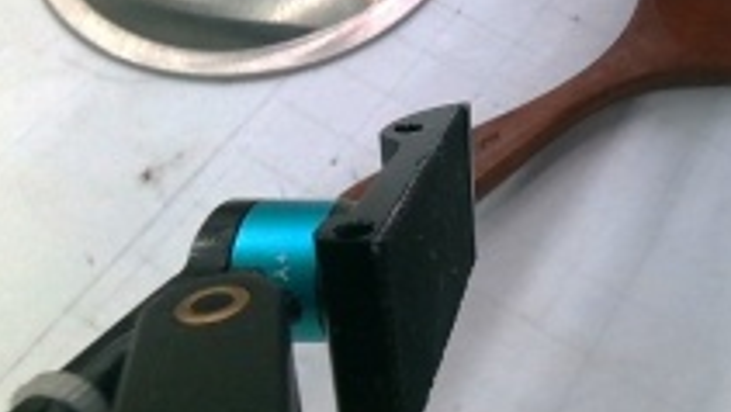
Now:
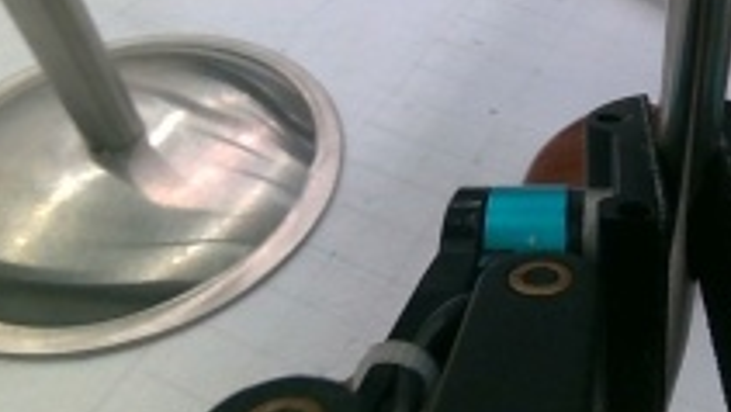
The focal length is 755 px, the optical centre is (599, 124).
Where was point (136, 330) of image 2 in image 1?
[271, 62]
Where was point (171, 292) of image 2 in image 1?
[300, 32]
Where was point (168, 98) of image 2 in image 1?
out of view
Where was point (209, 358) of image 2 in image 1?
[342, 95]
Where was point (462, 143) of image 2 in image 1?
out of view
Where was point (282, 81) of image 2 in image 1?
out of view
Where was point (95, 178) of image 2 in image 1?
out of view
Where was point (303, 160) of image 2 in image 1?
out of view
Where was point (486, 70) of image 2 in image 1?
out of view
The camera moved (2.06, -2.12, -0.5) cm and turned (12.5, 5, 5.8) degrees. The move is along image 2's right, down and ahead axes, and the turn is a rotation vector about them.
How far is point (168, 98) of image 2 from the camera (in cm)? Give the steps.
Same point in image 1: out of view, so can't triangulate
Depth ≈ 29.2 cm
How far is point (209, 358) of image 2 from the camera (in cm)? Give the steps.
Same point in image 1: (342, 95)
Lens distortion: small
Corrected for the turn = (342, 95) rotated by (-12.5, -5, -5.8) degrees = (267, 294)
Disparity in y = 294 - 358 = -64 px
Pixels from centre = 294 - 124 = 170 px
Depth = (focal length · move down - pixels from centre · move ahead) / disparity = (755 · (-2.12) - 170 · (-0.5)) / (-64) = (-1600.6 - (-85)) / (-64) = -1515.6 / (-64) = 23.7 cm
